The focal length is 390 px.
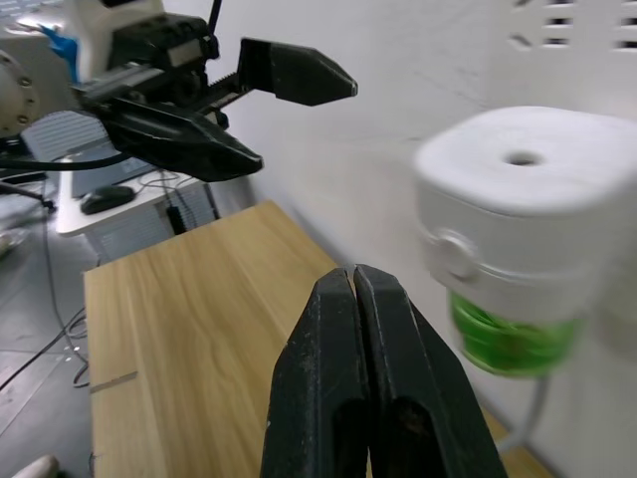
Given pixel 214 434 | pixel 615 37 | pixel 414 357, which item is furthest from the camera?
pixel 214 434

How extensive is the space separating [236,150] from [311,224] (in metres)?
0.468

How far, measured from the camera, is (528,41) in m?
0.159

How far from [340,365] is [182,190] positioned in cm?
81.8

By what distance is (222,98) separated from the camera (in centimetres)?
21.5

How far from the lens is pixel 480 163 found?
11.3 centimetres

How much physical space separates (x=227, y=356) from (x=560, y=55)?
359 millimetres

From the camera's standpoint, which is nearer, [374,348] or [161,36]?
[374,348]

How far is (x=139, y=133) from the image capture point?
0.160 metres

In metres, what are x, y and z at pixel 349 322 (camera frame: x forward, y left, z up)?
(0.071, -0.006, -0.015)

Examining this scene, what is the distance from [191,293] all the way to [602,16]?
0.458m

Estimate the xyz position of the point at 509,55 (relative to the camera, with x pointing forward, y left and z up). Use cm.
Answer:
(17.2, -8.7, 8.4)

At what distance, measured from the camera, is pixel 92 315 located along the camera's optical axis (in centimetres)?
48.4

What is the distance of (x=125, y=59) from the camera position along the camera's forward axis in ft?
0.600

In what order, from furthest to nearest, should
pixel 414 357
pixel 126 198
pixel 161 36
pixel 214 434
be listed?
pixel 126 198 → pixel 214 434 → pixel 161 36 → pixel 414 357

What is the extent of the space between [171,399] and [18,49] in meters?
0.297

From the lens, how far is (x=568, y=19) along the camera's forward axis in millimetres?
143

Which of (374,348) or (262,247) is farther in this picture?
(262,247)

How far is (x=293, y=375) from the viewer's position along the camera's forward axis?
0.063 meters

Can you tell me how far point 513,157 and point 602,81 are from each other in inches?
2.54

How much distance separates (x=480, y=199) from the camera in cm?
10.2

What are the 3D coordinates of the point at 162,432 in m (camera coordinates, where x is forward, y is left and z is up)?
(0.334, 0.134, -0.165)
